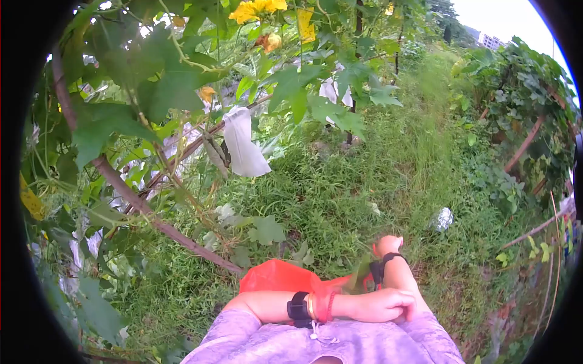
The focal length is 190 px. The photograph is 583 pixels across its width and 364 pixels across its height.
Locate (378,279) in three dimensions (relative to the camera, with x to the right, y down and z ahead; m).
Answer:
(0.204, 0.281, 0.432)

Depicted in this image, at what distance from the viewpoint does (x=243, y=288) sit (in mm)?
434

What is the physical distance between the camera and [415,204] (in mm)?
1401

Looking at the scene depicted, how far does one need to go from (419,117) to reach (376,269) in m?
2.633

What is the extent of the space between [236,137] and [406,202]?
1542mm

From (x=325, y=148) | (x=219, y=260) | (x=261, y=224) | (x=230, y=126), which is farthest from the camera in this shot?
(x=325, y=148)

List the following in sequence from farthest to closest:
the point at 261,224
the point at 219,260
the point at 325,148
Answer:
the point at 325,148, the point at 261,224, the point at 219,260

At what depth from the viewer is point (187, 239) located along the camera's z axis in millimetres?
520

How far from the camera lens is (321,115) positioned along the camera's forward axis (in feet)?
2.142

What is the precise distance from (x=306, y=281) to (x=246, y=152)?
1.627 ft

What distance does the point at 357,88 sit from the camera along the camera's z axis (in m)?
0.650

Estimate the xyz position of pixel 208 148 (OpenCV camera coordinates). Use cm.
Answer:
(-28.0, -8.5, 48.8)

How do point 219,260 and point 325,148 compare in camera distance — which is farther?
point 325,148

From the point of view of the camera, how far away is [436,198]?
1.418m

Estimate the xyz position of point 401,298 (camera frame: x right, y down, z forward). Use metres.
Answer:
(0.151, 0.188, 0.216)

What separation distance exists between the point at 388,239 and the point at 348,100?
83.9cm

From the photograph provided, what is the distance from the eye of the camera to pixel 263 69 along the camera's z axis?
657 millimetres

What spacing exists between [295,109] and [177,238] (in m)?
0.571

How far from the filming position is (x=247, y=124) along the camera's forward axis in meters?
0.613

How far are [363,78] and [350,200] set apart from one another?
0.956 m

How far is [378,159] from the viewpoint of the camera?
1.707 meters

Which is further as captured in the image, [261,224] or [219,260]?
[261,224]

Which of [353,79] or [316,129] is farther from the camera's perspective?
[316,129]
